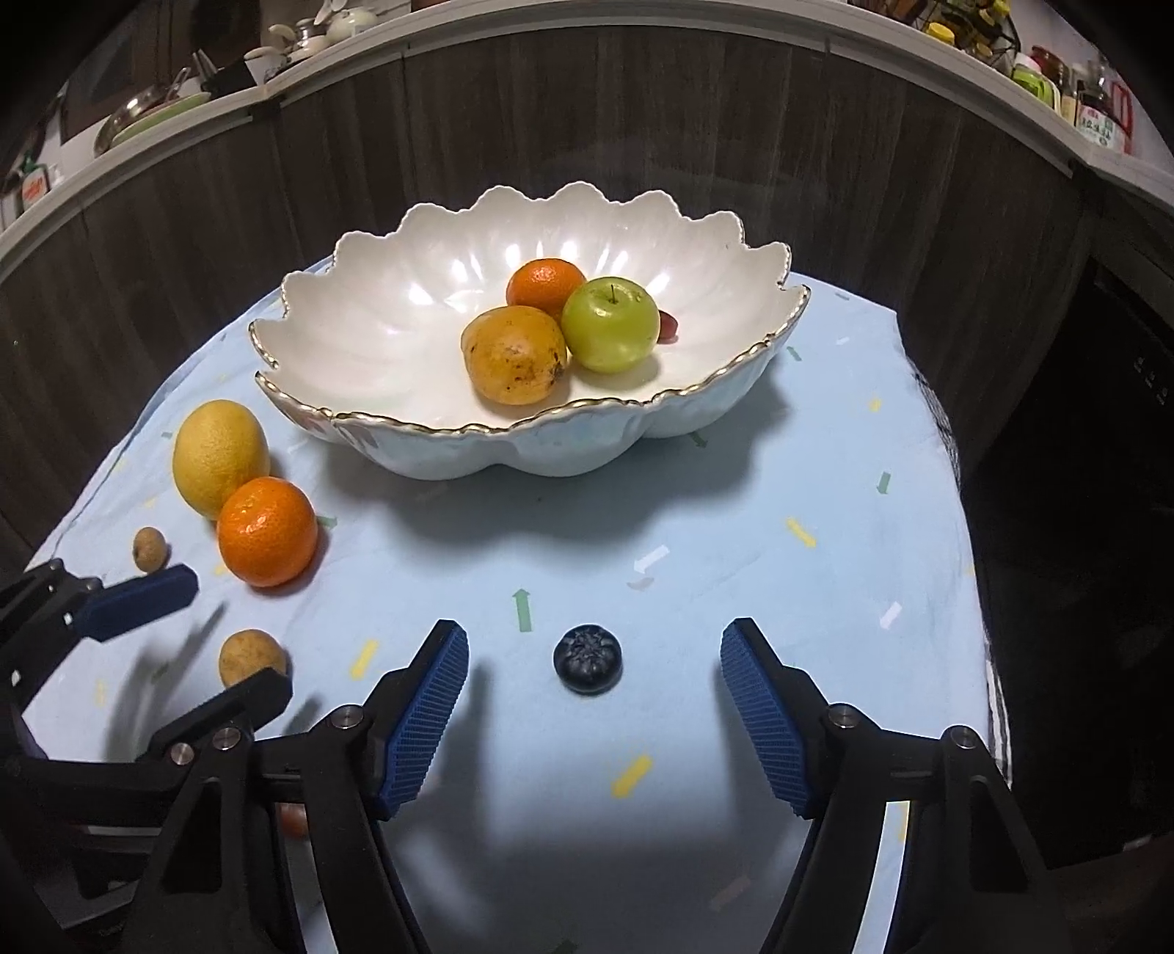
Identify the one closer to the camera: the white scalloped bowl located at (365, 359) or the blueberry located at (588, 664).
the blueberry
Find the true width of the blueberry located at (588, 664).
roughly 21 millimetres
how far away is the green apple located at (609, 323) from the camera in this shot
roughly 192 millimetres
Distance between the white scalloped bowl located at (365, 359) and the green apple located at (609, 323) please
roughly 145 millimetres
